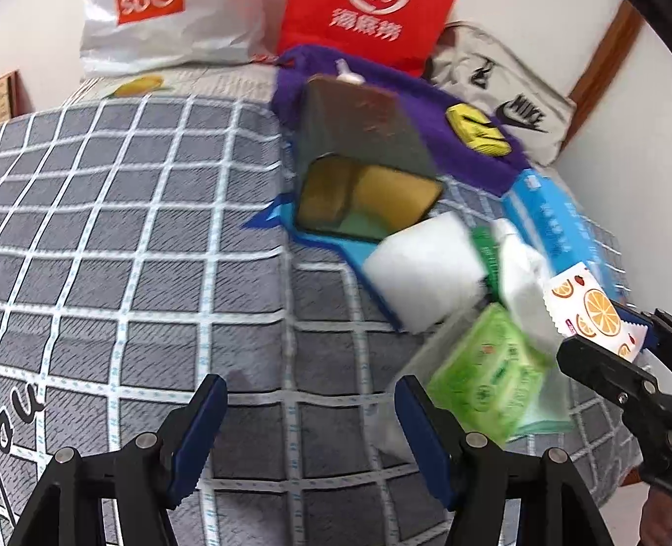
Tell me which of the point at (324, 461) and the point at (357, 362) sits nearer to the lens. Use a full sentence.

Between the point at (324, 461) and the point at (357, 362), the lens is nearest to the point at (324, 461).

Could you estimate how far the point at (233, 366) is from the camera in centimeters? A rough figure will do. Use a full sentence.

Seen from the camera, the point at (233, 366) lies at a depth of 13 centimetres.

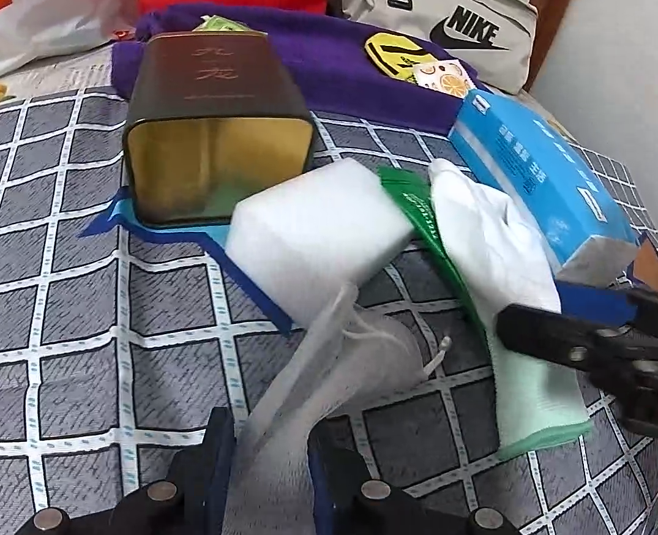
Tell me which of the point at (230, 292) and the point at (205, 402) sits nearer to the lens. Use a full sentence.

Between the point at (230, 292) and the point at (205, 402), the lens is nearest to the point at (205, 402).

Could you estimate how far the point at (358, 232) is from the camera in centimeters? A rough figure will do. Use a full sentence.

Seen from the camera, the point at (358, 232) lies at a depth of 15 centimetres.

